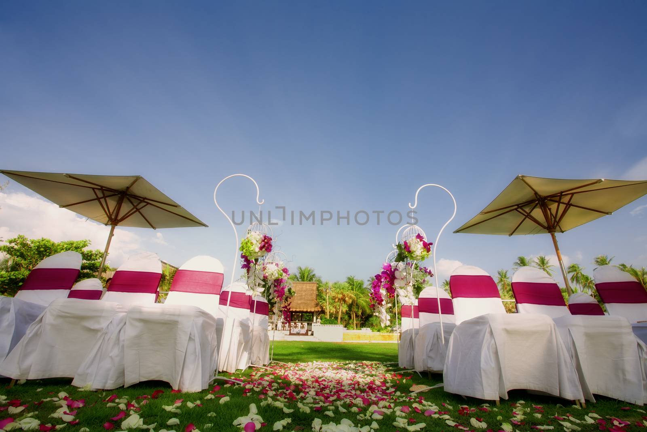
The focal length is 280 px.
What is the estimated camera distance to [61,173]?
5.42 m

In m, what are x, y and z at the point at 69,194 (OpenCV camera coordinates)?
(-5.73, -0.47, 6.42)

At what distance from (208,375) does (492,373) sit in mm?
3247

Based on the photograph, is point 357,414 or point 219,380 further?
point 219,380

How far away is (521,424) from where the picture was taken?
244 cm

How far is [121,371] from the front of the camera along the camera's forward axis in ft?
10.6

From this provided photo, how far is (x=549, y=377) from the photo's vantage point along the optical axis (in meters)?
3.07

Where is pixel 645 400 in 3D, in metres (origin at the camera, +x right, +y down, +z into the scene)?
(3.38, 1.93, 2.99)

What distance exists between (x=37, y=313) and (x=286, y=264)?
174 inches

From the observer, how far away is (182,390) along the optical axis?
3160 millimetres

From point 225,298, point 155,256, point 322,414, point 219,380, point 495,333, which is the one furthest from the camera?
point 225,298

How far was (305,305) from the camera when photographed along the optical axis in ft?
98.3

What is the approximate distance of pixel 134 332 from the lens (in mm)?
3287

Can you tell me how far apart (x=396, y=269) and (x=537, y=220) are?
3.53 metres

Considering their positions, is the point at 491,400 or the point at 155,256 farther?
the point at 155,256

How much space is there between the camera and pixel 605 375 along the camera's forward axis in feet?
10.5

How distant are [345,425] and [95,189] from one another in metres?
6.81

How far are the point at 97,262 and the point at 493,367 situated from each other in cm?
2681

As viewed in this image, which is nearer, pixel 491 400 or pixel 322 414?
pixel 322 414

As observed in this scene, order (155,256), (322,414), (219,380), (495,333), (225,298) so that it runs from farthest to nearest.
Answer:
(225,298), (155,256), (219,380), (495,333), (322,414)

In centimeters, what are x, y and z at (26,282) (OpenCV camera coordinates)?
(-471, 105, 453)

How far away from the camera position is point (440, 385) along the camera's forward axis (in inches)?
162

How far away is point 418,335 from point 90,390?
5.52 meters
